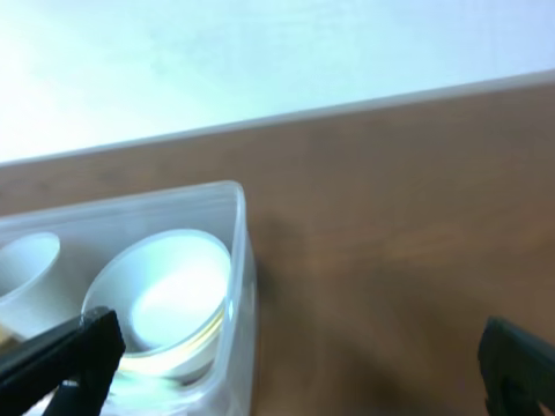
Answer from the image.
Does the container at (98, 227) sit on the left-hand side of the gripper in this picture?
yes
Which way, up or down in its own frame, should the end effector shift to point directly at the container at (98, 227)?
down
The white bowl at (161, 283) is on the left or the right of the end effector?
left
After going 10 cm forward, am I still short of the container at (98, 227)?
yes
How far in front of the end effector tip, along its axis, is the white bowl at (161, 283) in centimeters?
roughly 20 cm
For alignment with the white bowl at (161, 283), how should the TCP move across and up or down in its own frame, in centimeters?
12 cm to the left, then 13 cm down
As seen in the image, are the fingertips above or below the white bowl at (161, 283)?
below
